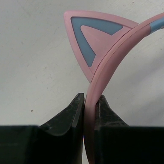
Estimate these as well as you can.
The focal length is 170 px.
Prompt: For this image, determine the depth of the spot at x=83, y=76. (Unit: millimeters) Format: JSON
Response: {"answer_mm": 326}

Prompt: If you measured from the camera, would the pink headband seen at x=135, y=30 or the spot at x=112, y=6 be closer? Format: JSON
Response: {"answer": "pink headband seen at x=135, y=30"}

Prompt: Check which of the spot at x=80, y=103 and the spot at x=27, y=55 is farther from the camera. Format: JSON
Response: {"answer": "spot at x=27, y=55"}

